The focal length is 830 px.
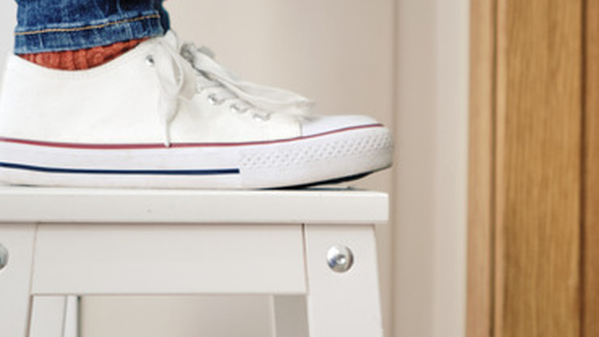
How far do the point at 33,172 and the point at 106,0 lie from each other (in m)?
0.11

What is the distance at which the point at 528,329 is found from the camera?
80cm

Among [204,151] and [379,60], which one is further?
[379,60]

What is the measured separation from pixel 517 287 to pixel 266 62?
35 cm

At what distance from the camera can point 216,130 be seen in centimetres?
52

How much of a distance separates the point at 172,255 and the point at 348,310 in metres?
0.11

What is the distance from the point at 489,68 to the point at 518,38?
0.05 metres

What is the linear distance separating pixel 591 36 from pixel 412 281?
0.32 meters

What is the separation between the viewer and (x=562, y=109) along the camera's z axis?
0.80 meters

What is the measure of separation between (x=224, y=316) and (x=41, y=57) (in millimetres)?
454

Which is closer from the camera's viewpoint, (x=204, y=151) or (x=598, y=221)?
(x=204, y=151)

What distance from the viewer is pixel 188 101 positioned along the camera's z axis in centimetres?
53

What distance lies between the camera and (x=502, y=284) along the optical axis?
799mm

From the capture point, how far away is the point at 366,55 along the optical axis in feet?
2.93

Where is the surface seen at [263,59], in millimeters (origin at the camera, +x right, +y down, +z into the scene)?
(-39, -118, 896)

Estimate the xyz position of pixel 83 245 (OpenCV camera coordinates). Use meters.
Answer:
(-0.12, 0.04, 0.48)

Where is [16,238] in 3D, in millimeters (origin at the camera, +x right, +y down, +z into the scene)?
(-158, 39, 482)

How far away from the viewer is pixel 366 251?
49 cm

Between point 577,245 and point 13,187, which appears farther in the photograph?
point 577,245

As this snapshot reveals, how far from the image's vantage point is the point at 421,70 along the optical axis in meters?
0.91

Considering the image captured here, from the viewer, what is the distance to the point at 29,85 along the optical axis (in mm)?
523
